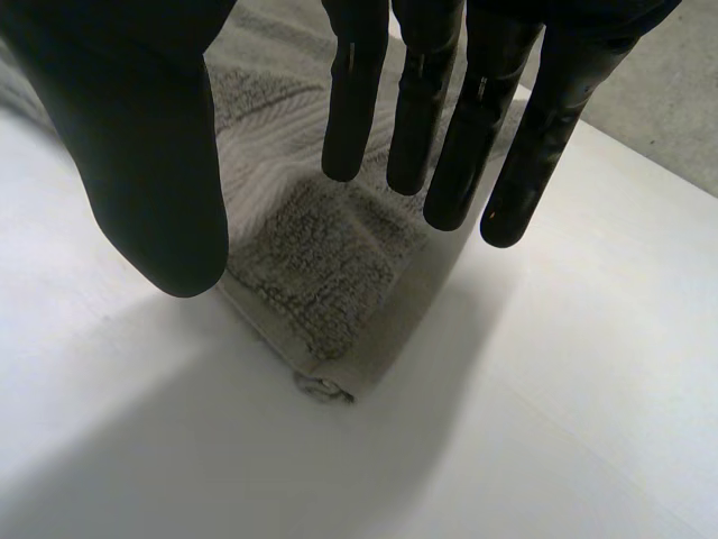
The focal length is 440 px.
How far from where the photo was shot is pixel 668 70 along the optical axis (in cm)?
51.7

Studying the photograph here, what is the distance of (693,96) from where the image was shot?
0.514m

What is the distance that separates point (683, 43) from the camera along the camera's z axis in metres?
0.501

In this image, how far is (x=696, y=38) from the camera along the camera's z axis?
49.4 centimetres

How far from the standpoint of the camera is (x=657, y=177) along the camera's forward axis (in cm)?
49.9

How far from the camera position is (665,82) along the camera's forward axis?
0.523 meters

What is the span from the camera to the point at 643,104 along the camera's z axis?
1.780 ft
